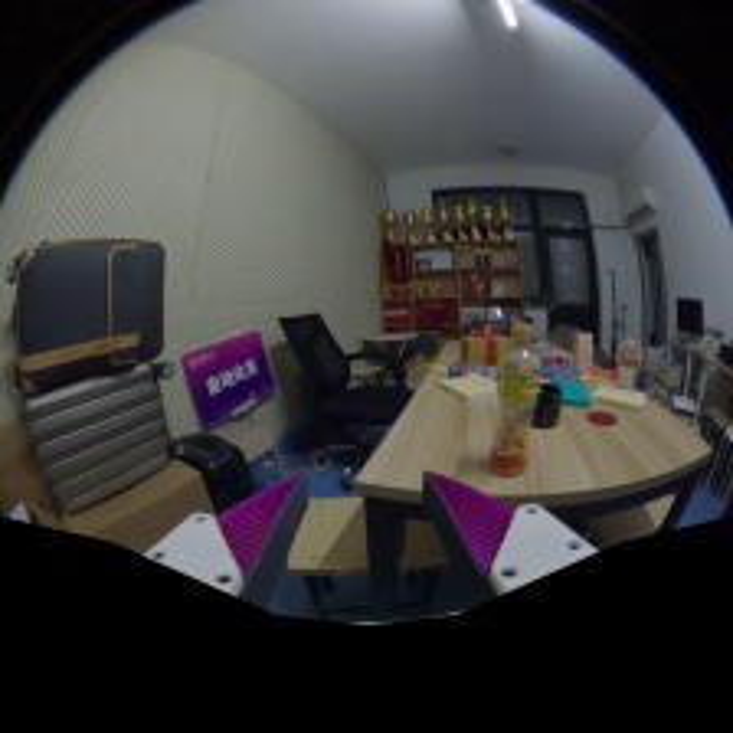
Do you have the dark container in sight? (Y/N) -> Y.
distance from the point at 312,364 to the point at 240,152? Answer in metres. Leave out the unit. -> 1.47
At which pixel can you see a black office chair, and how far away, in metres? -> 325,364, 1.79 m
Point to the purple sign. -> 227,371
